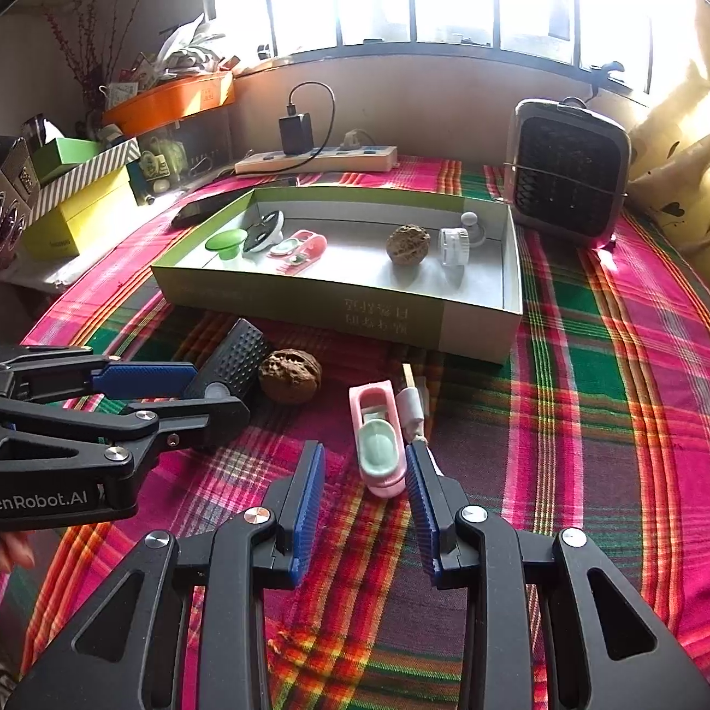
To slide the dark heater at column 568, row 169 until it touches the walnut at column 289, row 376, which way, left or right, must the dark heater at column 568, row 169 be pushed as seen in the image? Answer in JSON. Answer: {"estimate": "left"}
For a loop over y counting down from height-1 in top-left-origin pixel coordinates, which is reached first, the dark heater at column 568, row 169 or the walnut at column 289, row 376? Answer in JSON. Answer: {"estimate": "the walnut"}
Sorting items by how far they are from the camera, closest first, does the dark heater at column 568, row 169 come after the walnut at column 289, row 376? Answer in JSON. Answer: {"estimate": "yes"}
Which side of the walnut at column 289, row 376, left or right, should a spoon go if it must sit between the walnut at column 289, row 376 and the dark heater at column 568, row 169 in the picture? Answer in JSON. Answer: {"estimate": "right"}
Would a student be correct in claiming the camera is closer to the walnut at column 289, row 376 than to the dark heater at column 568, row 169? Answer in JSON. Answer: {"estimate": "yes"}
